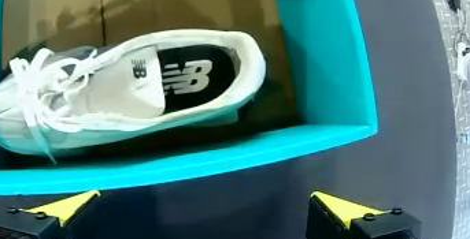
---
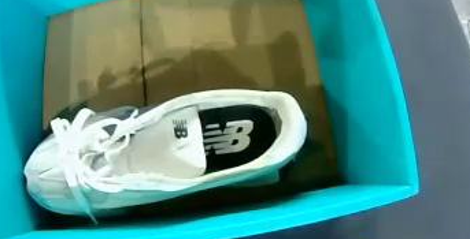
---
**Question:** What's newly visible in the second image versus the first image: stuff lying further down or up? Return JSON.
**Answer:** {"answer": "up"}

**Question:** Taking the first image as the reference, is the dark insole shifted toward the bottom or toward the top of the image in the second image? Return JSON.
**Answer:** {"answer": "toward the bottom"}

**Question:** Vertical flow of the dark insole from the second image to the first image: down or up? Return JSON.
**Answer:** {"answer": "up"}

